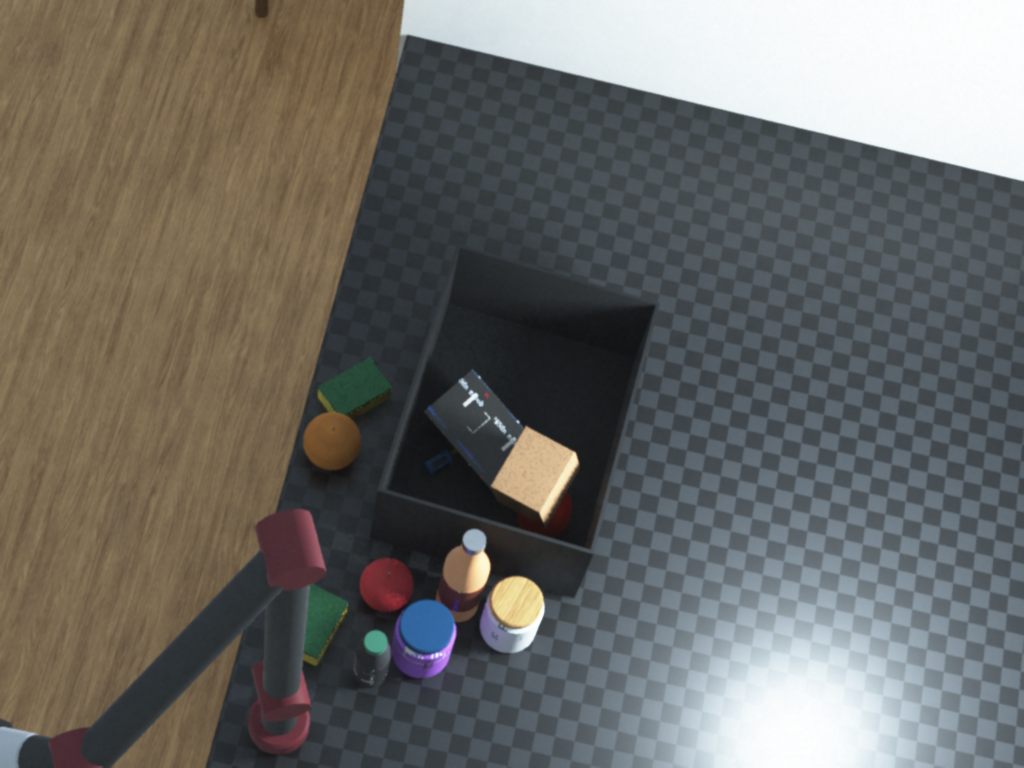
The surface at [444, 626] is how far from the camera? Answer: approximately 2.69 m
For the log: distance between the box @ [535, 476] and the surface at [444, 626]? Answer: approximately 0.24 m
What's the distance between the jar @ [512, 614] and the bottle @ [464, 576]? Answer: approximately 0.09 m
